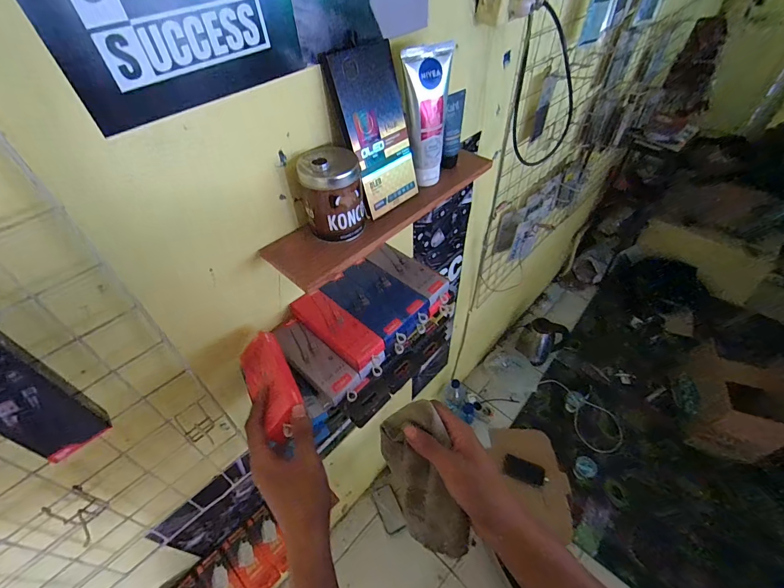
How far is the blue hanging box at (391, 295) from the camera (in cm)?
59.8
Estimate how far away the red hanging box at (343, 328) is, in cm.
54.7
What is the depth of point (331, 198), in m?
0.426
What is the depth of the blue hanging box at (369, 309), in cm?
57.7
